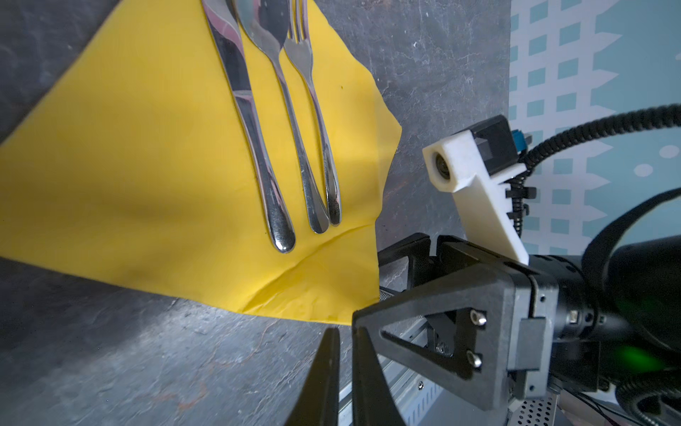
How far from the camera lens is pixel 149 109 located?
115mm

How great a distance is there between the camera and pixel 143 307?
11.8 cm

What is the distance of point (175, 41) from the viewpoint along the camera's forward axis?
4.72 inches

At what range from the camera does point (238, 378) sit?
151mm

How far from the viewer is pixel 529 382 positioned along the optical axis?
0.122 m

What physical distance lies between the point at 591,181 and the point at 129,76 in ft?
2.263

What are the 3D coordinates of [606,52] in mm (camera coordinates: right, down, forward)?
(481, -264, 434)

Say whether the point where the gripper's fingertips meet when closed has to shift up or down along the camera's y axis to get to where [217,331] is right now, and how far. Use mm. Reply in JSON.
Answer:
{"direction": "down", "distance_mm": 19}

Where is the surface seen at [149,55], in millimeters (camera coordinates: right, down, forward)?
(-93, -67, 113)

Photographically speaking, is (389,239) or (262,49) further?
(389,239)

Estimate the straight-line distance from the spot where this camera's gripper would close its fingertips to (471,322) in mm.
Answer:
75

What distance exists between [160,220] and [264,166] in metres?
0.061

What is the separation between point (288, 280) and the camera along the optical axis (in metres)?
0.166

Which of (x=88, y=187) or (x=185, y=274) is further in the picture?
(x=185, y=274)

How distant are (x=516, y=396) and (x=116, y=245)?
21.1 centimetres

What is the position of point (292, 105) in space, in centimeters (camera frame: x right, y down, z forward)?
(-3.6, -6.5, 16.5)

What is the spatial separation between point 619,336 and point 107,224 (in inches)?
11.15

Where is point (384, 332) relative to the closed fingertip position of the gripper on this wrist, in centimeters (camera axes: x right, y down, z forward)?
(2.3, 1.5, 3.8)

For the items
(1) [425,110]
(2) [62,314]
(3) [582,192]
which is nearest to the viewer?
(2) [62,314]

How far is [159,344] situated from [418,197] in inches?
10.07

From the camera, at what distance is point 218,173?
0.136 meters

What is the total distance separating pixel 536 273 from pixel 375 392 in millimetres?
113

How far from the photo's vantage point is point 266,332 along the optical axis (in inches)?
6.38

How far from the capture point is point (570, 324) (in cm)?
13.8

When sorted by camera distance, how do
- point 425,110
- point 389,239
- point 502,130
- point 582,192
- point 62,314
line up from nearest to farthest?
point 62,314 → point 502,130 → point 389,239 → point 425,110 → point 582,192

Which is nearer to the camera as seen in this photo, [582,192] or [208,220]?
[208,220]

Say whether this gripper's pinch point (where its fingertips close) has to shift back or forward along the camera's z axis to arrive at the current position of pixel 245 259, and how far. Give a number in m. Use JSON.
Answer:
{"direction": "forward", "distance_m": 0.055}
